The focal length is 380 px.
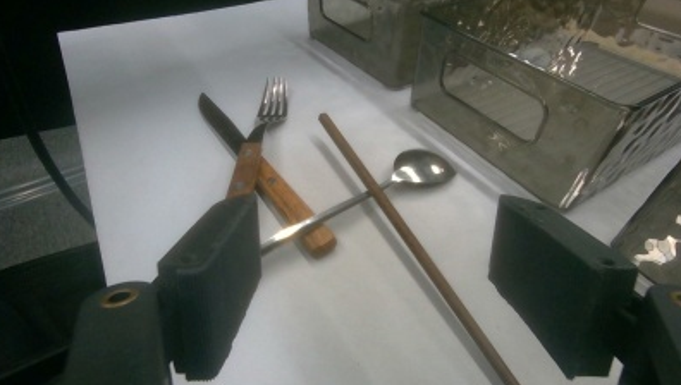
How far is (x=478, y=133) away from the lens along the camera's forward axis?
0.841 ft

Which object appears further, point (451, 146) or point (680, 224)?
point (451, 146)

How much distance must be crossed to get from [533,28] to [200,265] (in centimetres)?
39.9

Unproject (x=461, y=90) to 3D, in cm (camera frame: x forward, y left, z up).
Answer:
(26.0, -8.4, 7.1)

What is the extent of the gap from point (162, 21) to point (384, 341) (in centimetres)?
44.5

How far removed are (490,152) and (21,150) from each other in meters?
1.570

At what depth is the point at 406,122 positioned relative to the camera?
0.299 metres

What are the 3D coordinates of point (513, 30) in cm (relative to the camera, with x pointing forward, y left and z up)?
(33.9, -15.8, 14.9)

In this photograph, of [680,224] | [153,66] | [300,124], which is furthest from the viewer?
[153,66]

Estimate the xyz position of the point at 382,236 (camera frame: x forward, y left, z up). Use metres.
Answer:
(0.217, -0.024, -0.025)

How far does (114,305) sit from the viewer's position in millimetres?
62

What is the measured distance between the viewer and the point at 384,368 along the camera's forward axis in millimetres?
164

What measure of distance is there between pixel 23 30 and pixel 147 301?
4.398ft

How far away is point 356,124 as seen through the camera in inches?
11.67

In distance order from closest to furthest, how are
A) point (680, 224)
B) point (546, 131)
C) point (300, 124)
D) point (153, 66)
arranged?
point (680, 224)
point (546, 131)
point (300, 124)
point (153, 66)

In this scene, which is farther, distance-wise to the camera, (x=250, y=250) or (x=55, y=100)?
(x=55, y=100)

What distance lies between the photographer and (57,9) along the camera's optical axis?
99.3 cm

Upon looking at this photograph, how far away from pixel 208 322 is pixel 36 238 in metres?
1.232

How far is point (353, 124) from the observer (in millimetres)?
296

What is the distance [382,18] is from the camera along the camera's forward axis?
0.994 ft

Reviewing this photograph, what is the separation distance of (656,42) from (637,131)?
24.6cm

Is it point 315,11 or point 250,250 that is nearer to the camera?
point 250,250

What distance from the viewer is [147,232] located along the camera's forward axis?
0.713 ft
